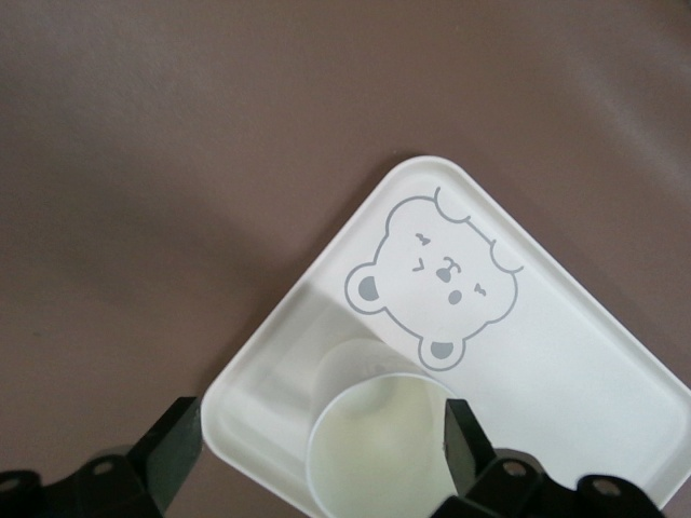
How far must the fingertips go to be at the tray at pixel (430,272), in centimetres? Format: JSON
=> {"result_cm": 12.6}
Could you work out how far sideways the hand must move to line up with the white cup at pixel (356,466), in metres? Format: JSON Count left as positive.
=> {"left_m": -0.014}
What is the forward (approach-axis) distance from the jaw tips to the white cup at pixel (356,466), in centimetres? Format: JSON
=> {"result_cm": 5.1}
